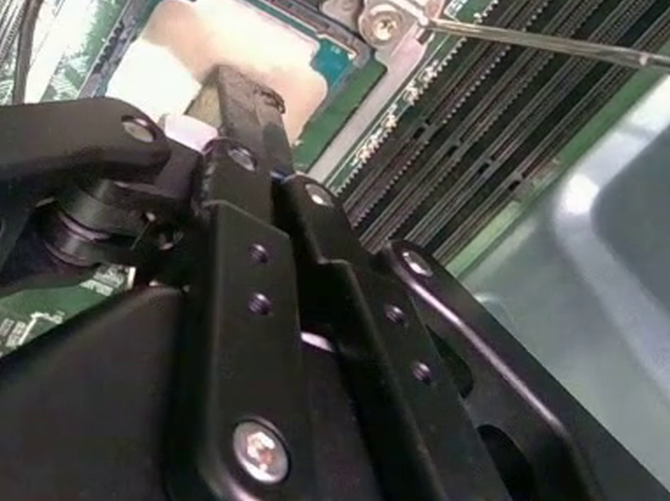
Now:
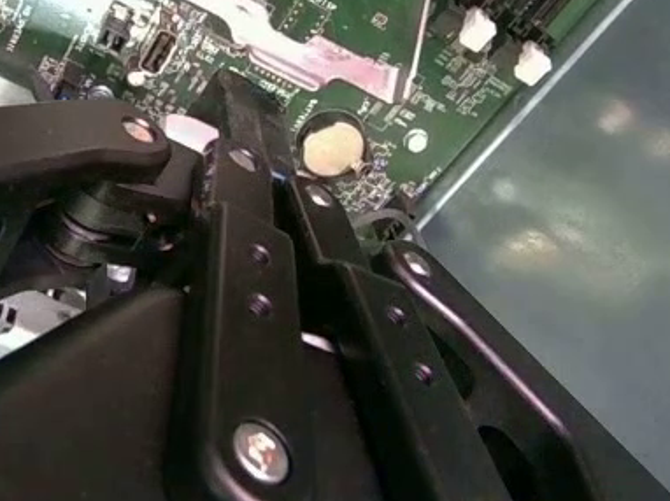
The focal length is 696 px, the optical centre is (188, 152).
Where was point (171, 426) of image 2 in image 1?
on the gripper
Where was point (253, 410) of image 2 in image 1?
on the gripper
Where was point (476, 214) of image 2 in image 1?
out of view
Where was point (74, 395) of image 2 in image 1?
on the gripper
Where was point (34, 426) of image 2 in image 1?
on the gripper
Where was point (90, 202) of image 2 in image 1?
moved
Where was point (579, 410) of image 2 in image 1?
on the gripper
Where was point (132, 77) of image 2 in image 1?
out of view
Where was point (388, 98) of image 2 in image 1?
out of view
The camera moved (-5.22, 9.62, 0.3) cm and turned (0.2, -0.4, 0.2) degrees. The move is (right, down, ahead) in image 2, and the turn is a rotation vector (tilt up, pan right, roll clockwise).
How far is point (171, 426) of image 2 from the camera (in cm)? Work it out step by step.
Match in image 1: it moves with the camera, so can't triangulate
Depth ≈ 6.8 cm
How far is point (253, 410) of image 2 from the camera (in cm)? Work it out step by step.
Match in image 1: it moves with the camera, so can't triangulate
Depth ≈ 6.6 cm
